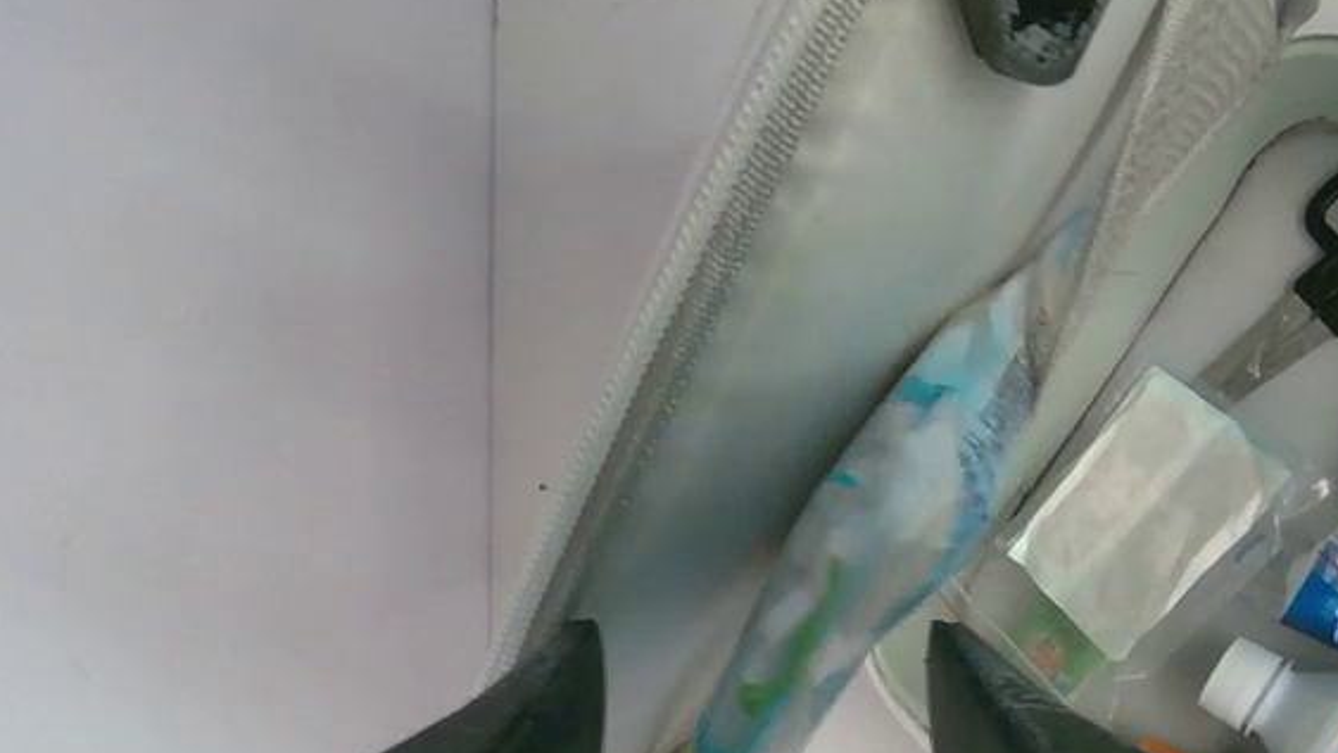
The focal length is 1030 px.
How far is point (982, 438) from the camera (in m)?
0.147
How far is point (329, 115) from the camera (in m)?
0.508
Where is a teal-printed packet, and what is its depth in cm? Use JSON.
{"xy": [899, 514], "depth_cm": 14.4}
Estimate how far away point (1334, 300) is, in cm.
34.4
